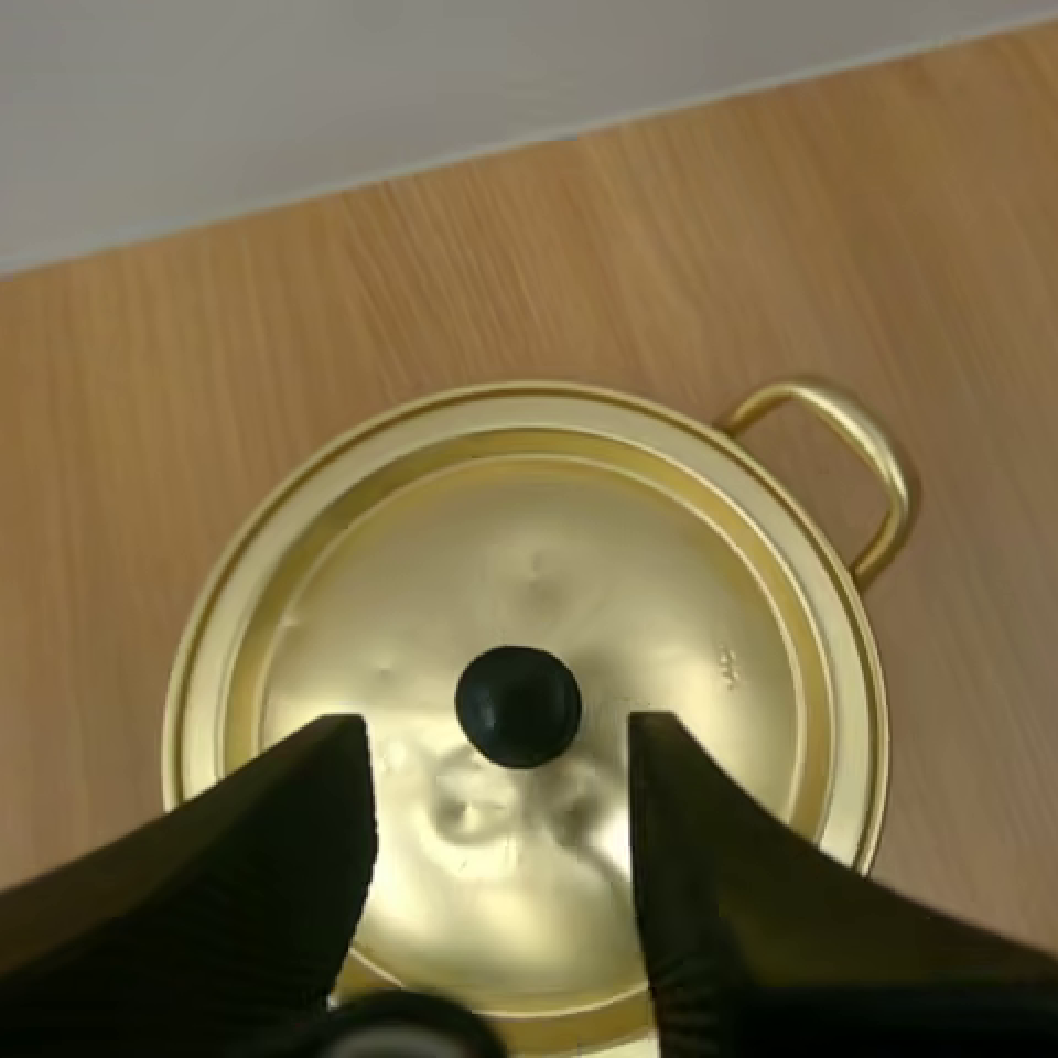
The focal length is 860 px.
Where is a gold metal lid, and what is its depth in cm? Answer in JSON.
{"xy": [580, 523], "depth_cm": 22.0}
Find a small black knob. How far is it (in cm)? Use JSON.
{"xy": [516, 695], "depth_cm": 18.9}
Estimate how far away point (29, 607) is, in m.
0.287
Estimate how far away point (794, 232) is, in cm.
31.2
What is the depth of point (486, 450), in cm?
22.5
